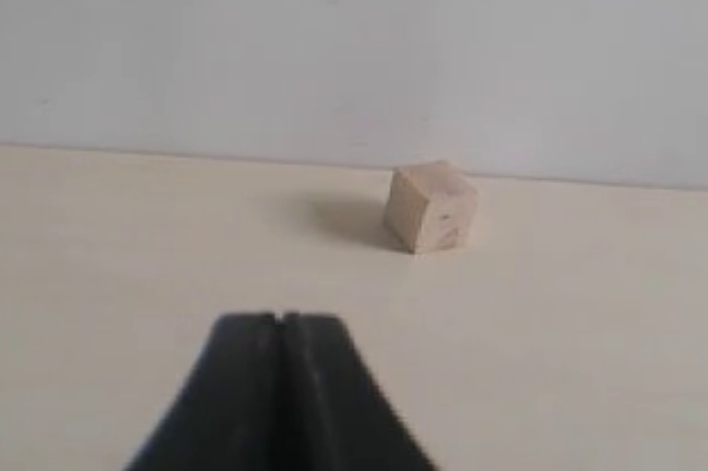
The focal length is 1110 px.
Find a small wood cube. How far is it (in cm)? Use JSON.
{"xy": [429, 201], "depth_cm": 67.0}
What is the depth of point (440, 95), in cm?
74.6
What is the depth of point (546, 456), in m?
0.553
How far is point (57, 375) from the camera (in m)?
0.554
